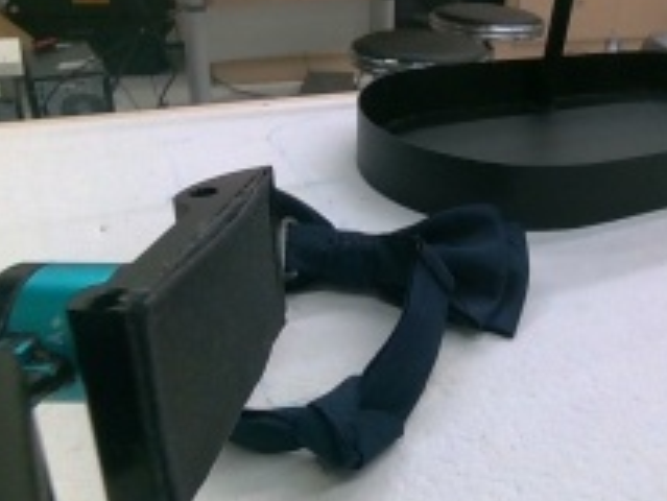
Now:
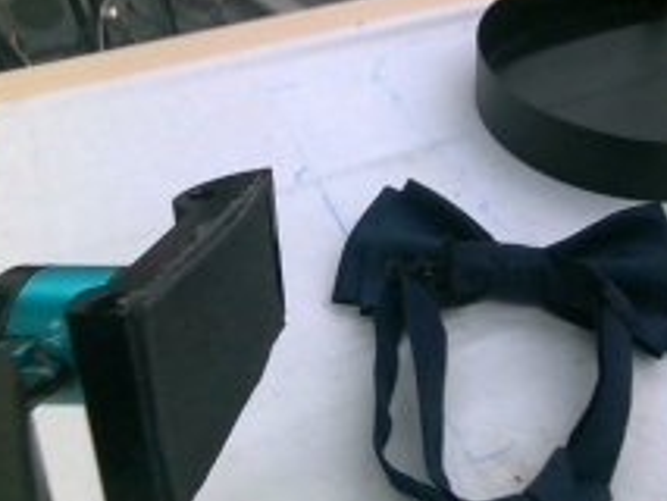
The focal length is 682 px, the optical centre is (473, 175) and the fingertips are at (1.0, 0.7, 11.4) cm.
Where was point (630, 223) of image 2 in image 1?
[468, 219]
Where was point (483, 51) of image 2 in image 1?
[367, 112]
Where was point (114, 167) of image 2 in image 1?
out of view
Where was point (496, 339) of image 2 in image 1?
[325, 317]
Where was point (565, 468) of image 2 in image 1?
[355, 392]
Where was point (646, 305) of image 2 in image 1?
[472, 286]
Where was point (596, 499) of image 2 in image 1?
[383, 424]
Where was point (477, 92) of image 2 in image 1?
[359, 147]
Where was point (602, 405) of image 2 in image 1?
[400, 343]
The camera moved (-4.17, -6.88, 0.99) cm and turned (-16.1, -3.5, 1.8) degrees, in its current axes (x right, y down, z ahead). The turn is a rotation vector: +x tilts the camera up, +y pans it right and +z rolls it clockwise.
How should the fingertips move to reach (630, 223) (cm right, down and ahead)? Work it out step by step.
Same point in image 1: (468, 219)
Lens distortion: small
With the camera's turn undone = (468, 219) rotated by (16.1, 3.5, -1.8) degrees = (509, 24)
Disparity in y = 24 - 223 = -199 px
Pixels from centre = 24 - 175 = -151 px
Depth = (focal length · move down - pixels from centre · move ahead) / disparity = (682 · (-6.88) - (-151) · 0.99) / (-199) = (-4692.16 - (-149.49)) / (-199) = -4542.67 / (-199) = 22.8 cm
Right of the camera = (x - centre x) · depth / focal length = (630 - 473) · 22.8 / 682 = 5.2 cm
Down from the camera = (y - centre y) · depth / focal length = (223 - 175) · 22.8 / 682 = 1.6 cm
From the fingertips = (right, down, depth) - fingertips = (5.2, 1.6, 22.8) - (1.0, 0.7, 11.4) = (4.2, 0.9, 11.4) cm
Between the fingers? no
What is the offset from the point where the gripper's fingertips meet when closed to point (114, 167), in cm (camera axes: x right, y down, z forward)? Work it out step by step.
Same point in image 1: out of view, so can't triangulate
Estimated depth ≈ 28.6 cm
Right of the camera = (x - centre x) · depth / focal length = (114 - 473) · 28.6 / 682 = -15.1 cm
Down from the camera = (y - centre y) · depth / focal length = (167 - 175) · 28.6 / 682 = -0.3 cm
From the fingertips = (right, down, depth) - fingertips = (-15.1, -0.3, 28.6) - (1.0, 0.7, 11.4) = (-16.1, -1.0, 17.2) cm
Between the fingers? no
